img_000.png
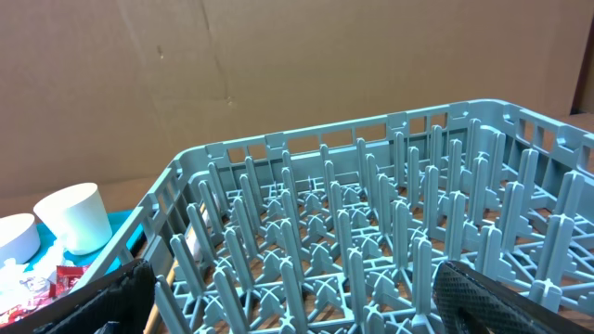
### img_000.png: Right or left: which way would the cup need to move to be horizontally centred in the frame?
right

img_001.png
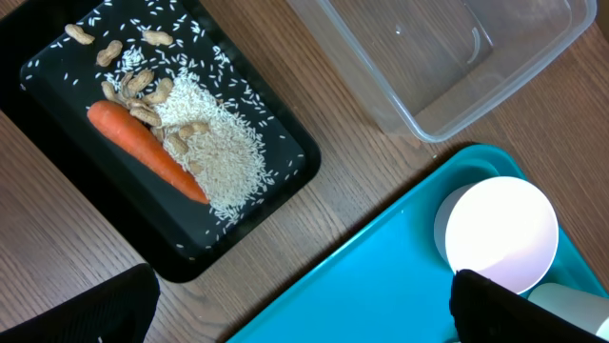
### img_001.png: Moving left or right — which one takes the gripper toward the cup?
right

